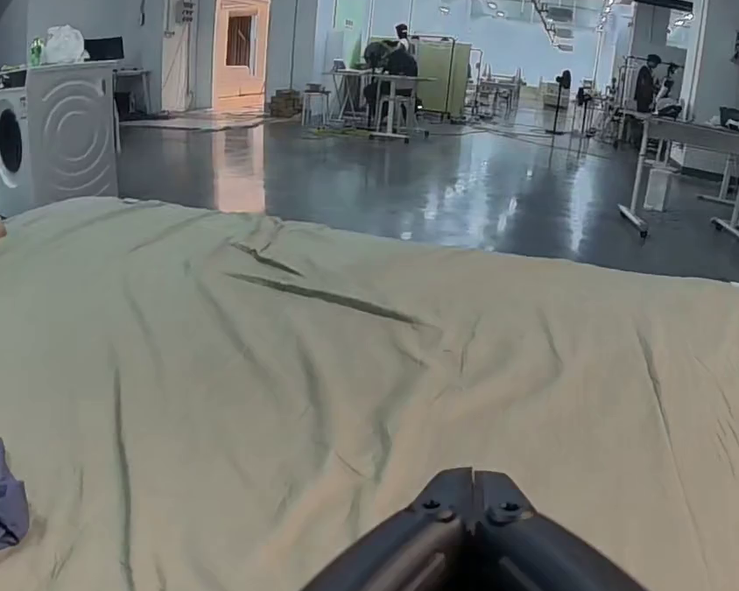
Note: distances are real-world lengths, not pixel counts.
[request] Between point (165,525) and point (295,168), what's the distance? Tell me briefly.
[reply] Best guess: 4035 mm.
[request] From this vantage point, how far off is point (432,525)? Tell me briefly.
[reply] Looks like 86 mm.
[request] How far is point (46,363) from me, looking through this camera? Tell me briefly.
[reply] I'd say 522 mm.
